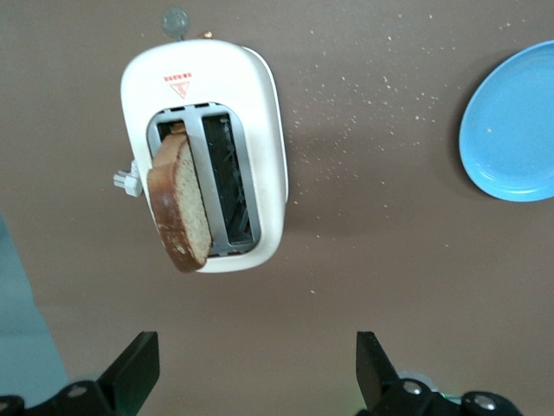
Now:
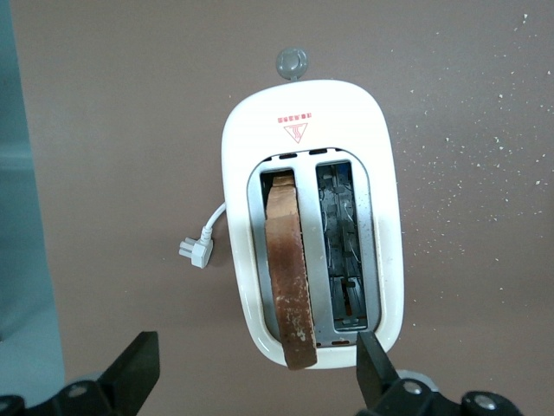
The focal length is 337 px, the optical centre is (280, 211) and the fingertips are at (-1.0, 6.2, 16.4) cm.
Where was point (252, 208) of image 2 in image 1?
[153, 153]
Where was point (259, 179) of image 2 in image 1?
[156, 128]
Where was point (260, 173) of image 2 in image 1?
[157, 123]
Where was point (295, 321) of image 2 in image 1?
[174, 241]
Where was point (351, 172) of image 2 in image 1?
[230, 122]
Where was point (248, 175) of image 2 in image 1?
[147, 125]
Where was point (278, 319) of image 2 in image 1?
[162, 239]
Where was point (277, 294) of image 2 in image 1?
[158, 222]
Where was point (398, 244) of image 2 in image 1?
[273, 178]
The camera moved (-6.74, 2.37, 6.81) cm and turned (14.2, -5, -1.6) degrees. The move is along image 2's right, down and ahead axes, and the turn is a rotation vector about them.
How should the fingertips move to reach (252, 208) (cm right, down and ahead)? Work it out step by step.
Same point in image 1: (153, 153)
Lens distortion: small
Without the rotation = (153, 153) rotated by (-14.2, 5, 1.6) degrees = (187, 235)
Shift in x = 187 - 252 = -65 px
Pixels from centre = 187 - 280 = -93 px
Depth = (focal length * move right - pixels from centre * move ahead) / shift = (337 * (-6.74) - (-93) * 6.81) / (-65) = (-2271.38 - (-633.33)) / (-65) = -1638.05 / (-65) = 25.2 cm
Right of the camera = (x - centre x) * depth / focal length = (252 - 280) * 25.2 / 337 = -2.1 cm
Down from the camera = (y - centre y) * depth / focal length = (208 - 211) * 25.2 / 337 = -0.2 cm
Offset = (right, down, depth) - fingertips = (-2.1, -0.2, 25.2) - (-1.0, 6.2, 16.4) = (-1.1, -6.4, 8.8) cm
Between the fingers? no
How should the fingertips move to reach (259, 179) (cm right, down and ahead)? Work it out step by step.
Same point in image 1: (156, 128)
Lens distortion: small
Without the rotation = (156, 128) rotated by (-14.2, 5, 1.6) degrees = (193, 211)
Shift in x = 193 - 259 = -66 px
Pixels from centre = 193 - 280 = -87 px
Depth = (focal length * move right - pixels from centre * move ahead) / shift = (337 * (-6.74) - (-87) * 6.81) / (-66) = (-2271.38 - (-592.47)) / (-66) = -1678.91 / (-66) = 25.4 cm
Right of the camera = (x - centre x) * depth / focal length = (259 - 280) * 25.4 / 337 = -1.6 cm
Down from the camera = (y - centre y) * depth / focal length = (179 - 211) * 25.4 / 337 = -2.4 cm
Offset = (right, down, depth) - fingertips = (-1.6, -2.4, 25.4) - (-1.0, 6.2, 16.4) = (-0.6, -8.6, 9.0) cm
Between the fingers? no
